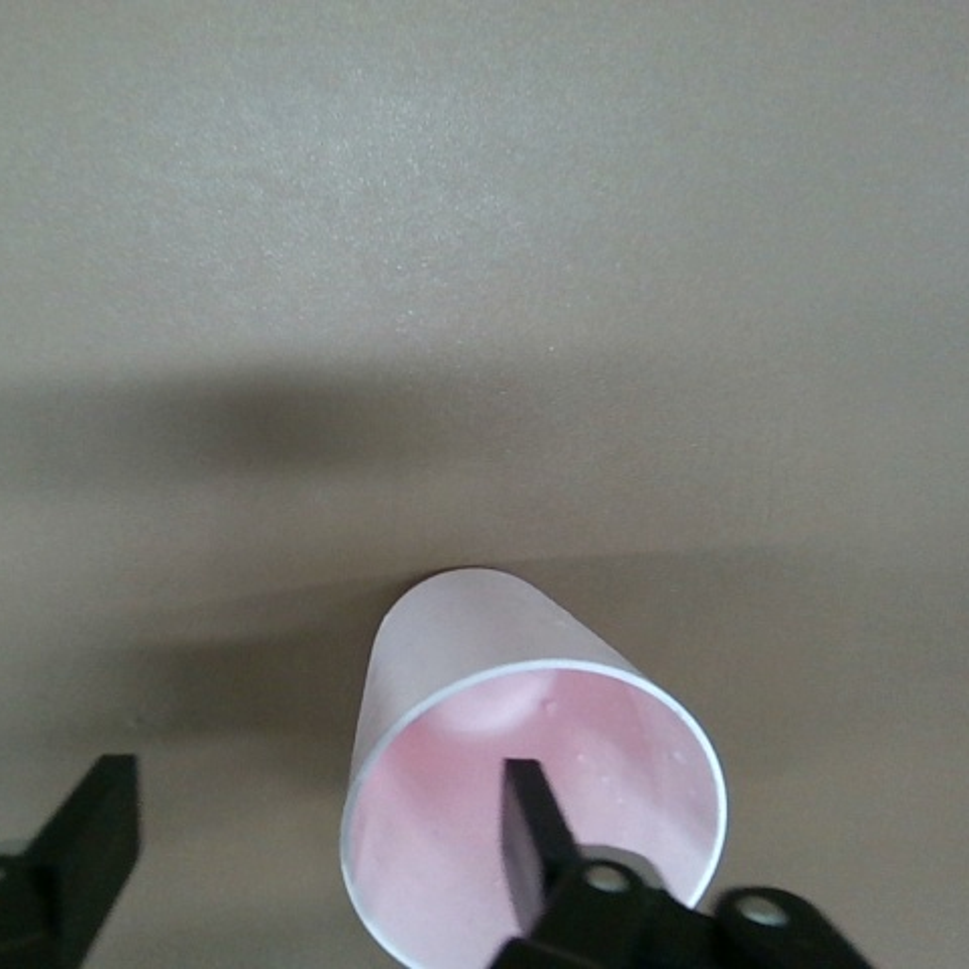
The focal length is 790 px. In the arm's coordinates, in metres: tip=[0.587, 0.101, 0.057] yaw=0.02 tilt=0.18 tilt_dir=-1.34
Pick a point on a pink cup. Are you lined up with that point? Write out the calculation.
Pink cup: at (487, 675)
Spot straight below the gripper: (325, 650)
Error right in the image ≈ 0.032 m
Error up in the image ≈ 0.034 m (as if seen from straight overhead; perspective puts the point's pixel below the landing spot)
Image right, in the arm's axes = (cos(yaw), sin(yaw)) = (cos(0.02), sin(0.02)) = (1.000, 0.020)
Image up, in the arm's axes = (-sin(yaw), cos(yaw)) = (-0.020, 1.000)
Move = error right · image right + error up · image up = 0.032 · (1.000, 0.020) + 0.034 · (-0.020, 1.000) = (0.031, 0.035) m
Target = tip + move = (0.587, 0.101) + (0.031, 0.035) = (0.618, 0.136) m
Length of the move = √(0.031² + 0.035²) = 0.047 m
Lined up (within 0.02 m)? 0.047 ≥ 0.02, so no
